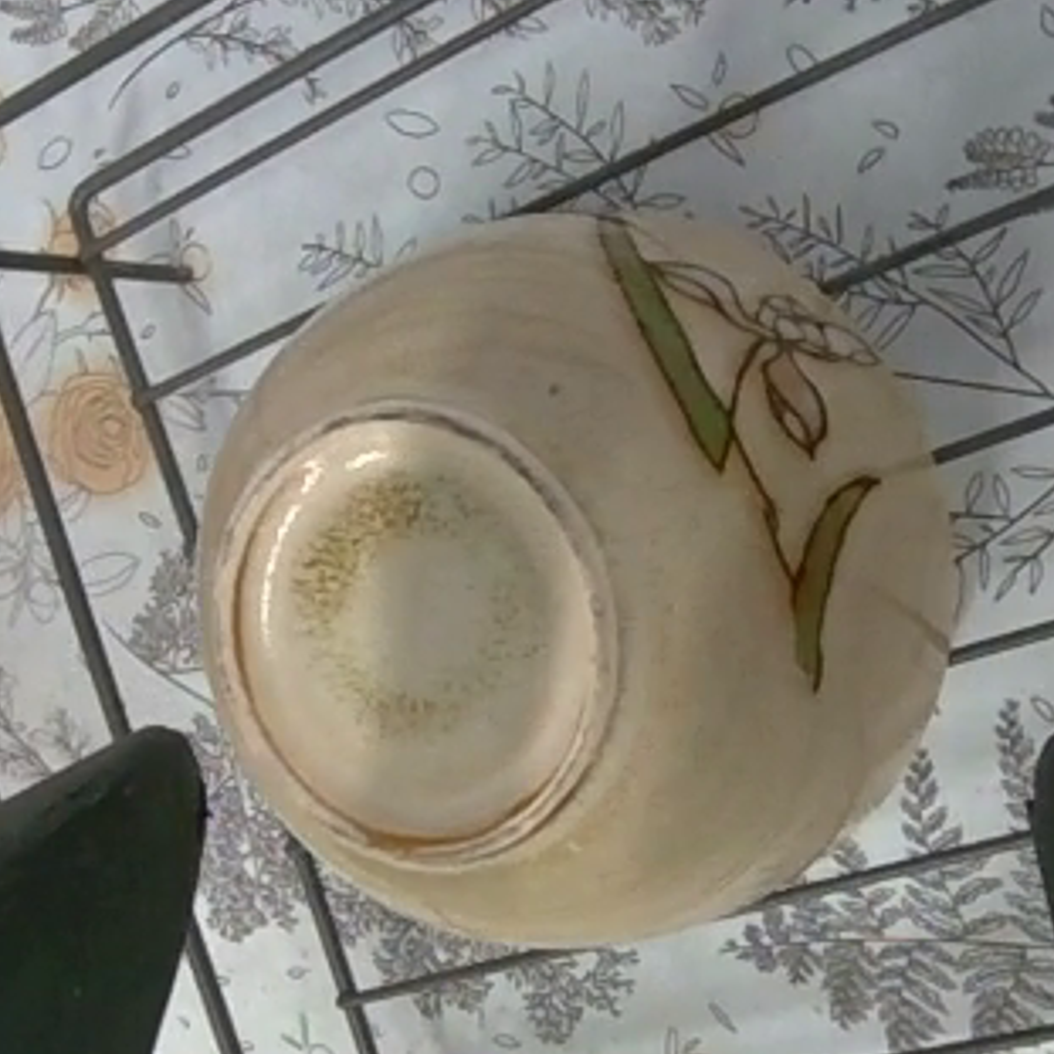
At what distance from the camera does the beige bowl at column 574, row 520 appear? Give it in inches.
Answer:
Estimated at 7 in.
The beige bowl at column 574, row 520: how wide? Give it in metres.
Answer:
Roughly 0.10 m.
